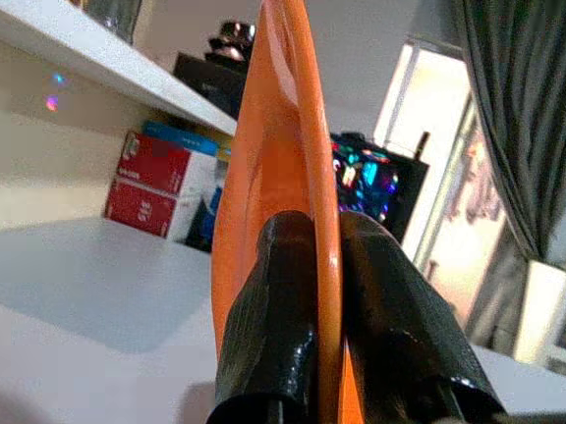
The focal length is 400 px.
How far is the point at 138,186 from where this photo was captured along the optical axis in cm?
88.7

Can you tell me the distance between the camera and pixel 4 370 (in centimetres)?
33.0

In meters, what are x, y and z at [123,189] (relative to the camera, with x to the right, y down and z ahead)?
(-0.353, -0.049, 0.890)

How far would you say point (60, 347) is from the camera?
38.1 centimetres

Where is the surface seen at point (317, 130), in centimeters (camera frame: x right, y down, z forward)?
(0.6, -1.5, 7.2)

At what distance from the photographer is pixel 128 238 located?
0.815 meters

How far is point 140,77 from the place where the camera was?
0.530m

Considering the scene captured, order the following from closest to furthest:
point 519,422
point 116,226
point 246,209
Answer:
point 519,422, point 246,209, point 116,226

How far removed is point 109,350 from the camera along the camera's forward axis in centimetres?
39.9

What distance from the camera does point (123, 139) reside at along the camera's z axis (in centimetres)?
88.6

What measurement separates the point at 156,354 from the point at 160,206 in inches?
20.10

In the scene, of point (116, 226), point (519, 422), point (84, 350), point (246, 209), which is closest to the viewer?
point (519, 422)

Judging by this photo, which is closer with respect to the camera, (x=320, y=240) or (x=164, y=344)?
(x=320, y=240)

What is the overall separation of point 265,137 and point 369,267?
0.092m

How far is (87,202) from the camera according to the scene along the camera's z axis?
2.753ft

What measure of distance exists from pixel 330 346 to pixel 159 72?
0.582 metres

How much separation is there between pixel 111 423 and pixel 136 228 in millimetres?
630

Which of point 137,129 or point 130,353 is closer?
point 130,353

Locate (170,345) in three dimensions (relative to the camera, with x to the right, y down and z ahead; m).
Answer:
(-0.123, 0.147, 0.444)

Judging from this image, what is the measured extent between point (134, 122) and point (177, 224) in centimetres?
25.1

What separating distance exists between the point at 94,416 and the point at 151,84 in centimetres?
42.4

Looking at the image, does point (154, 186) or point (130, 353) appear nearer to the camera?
point (130, 353)

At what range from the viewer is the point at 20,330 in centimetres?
39.1
